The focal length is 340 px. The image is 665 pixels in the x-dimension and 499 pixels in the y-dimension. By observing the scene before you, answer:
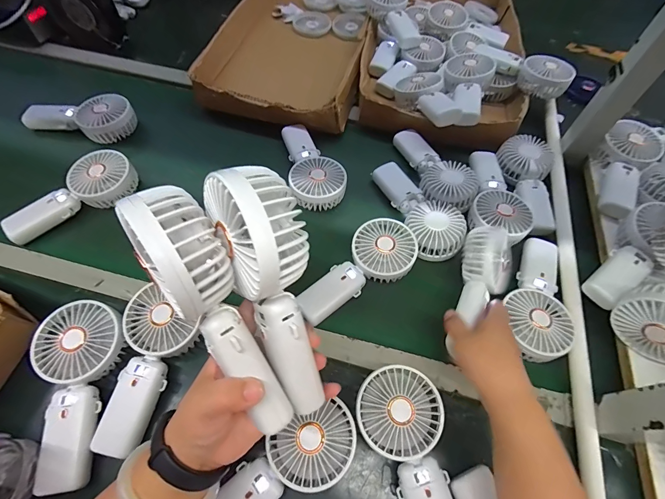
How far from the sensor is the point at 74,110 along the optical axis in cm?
57.6

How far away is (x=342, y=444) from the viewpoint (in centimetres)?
34.3

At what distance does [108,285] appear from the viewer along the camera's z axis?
45.5 centimetres

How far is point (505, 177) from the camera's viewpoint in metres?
0.568

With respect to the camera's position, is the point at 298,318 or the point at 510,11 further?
the point at 510,11

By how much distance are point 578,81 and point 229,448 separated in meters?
0.892

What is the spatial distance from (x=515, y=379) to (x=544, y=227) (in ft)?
0.994

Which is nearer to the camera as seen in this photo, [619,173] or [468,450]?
[468,450]

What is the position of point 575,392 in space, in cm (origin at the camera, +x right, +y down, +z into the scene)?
(28.0, 16.5, 39.5)

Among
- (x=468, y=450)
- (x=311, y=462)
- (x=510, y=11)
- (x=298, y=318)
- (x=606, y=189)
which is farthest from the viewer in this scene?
(x=510, y=11)

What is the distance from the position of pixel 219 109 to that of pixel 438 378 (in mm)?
562

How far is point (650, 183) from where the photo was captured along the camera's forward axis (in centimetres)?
50.8

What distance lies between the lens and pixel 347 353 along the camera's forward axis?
16.73 inches

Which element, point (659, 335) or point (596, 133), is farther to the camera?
point (596, 133)

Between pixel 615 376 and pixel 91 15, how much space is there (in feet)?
3.501

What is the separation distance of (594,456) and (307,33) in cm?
89.2

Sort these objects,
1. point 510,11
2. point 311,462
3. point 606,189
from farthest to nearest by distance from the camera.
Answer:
point 510,11 → point 606,189 → point 311,462

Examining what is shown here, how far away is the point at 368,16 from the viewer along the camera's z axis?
0.729 m

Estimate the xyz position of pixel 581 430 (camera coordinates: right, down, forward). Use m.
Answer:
(0.272, 0.198, 0.375)

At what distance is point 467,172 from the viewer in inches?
21.20

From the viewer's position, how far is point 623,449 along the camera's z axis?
0.374m

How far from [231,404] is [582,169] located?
649 mm

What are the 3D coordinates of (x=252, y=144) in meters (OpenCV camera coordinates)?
(-0.143, -0.189, 0.614)
